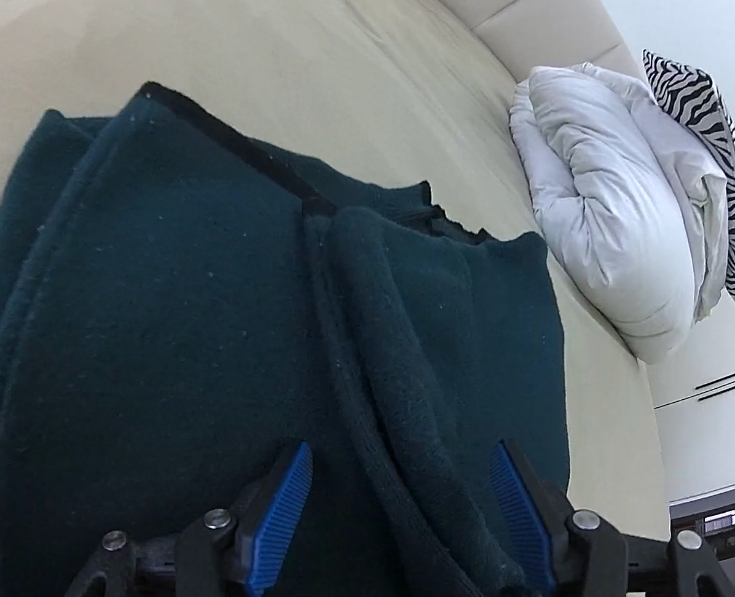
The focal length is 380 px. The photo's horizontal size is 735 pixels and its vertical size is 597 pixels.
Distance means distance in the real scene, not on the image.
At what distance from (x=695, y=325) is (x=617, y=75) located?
4.584 feet

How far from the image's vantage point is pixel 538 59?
4.010ft

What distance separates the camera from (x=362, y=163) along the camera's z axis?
0.241 metres

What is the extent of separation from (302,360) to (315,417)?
0.83 inches

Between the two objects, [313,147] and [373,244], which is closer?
[373,244]

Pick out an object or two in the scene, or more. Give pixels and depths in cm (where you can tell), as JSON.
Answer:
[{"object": "cream bed sheet", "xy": [289, 45], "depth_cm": 24.4}, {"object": "zebra-print pillow", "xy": [725, 145]}, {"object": "dark teal fleece garment", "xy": [166, 315], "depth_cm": 10.6}, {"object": "white rolled duvet", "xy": [614, 198], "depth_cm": 45.2}]

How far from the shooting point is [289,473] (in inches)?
3.53

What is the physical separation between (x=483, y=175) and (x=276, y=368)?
14.89 inches

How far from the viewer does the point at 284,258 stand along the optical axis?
14.8 centimetres

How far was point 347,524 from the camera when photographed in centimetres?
11.3

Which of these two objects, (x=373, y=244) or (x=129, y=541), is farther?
(x=373, y=244)

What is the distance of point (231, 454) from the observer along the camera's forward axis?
4.00 inches

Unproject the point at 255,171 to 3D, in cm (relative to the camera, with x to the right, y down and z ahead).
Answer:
(-5.1, -5.8, 15.8)

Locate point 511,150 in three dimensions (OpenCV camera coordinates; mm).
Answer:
(276, -300, 666)

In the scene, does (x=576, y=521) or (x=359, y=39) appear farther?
(x=359, y=39)

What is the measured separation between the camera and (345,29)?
338mm

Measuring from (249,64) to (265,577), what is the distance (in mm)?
259

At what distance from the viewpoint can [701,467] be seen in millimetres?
1089
